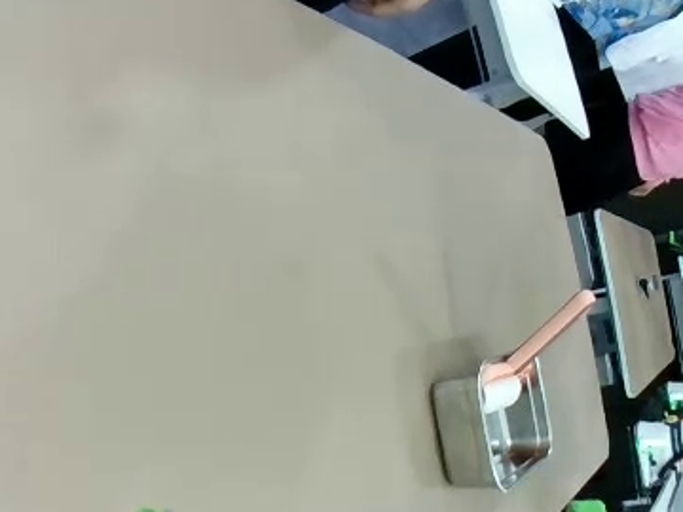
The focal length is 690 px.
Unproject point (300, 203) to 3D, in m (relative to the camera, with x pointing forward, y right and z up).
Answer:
(0.536, -0.032, 0.041)

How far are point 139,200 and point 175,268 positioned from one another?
1.85 inches

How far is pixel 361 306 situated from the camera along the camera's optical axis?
0.574m

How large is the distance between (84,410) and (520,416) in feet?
1.791

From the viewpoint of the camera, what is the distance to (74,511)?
30.9 cm

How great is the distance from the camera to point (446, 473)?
0.625 metres

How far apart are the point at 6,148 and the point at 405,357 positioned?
397 mm

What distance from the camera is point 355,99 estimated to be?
2.136 ft

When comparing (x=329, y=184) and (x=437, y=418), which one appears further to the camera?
(x=437, y=418)

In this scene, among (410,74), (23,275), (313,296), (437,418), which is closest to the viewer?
(23,275)

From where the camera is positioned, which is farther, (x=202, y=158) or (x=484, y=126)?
(x=484, y=126)

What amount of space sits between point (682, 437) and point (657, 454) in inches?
3.86

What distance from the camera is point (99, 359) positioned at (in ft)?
1.143

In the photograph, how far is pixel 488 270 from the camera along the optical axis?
0.831 meters

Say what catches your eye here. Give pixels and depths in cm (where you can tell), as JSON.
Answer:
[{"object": "table", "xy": [99, 249], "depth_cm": 36.6}, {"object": "pan", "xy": [494, 431]}]

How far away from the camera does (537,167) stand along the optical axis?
44.18 inches

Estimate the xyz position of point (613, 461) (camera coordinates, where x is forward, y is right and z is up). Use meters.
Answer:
(1.916, 0.831, -0.613)

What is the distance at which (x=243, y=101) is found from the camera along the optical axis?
0.506 metres
